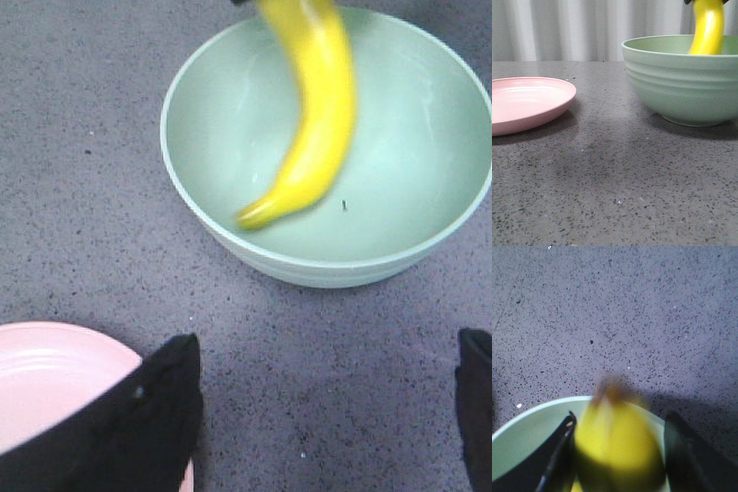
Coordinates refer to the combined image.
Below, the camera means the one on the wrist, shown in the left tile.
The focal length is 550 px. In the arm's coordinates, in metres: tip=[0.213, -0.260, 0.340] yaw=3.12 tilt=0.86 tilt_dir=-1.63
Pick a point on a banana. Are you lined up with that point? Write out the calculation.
Banana: pixel (316, 107)
Going straight down, the gripper lands at: (290, 489)
Offset right in the picture ~ 0.002 m
Offset up in the picture ~ 0.214 m
Picture right, in the arm's axes = (cos(yaw), sin(yaw)) = (cos(3.12), sin(3.12)) = (-1.000, 0.022)
Picture up, in the arm's axes = (-sin(yaw), cos(yaw)) = (-0.022, -1.000)
Move = offset right * picture right + offset up * picture up = 0.002 * (-1.000, 0.022) + 0.214 * (-0.022, -1.000) = (-0.007, -0.214) m
Goal = tip + move = (0.213, -0.260) + (-0.007, -0.214) = (0.206, -0.474) m
Distance to move = sqrt((-0.007)**2 + (-0.214)**2) = 0.214 m
Lined up (within 0.02 m)? 0.214 >= 0.02, so no
